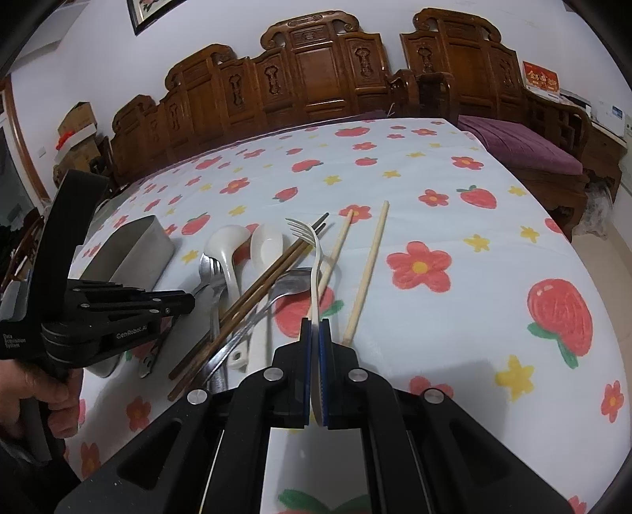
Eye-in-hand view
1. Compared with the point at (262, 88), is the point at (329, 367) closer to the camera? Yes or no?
Yes.
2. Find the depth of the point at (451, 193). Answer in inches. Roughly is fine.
10
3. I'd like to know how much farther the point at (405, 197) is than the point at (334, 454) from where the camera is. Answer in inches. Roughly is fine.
6
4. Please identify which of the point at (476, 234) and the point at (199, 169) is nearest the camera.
point at (476, 234)
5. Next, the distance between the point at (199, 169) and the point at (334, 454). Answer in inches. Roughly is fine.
26
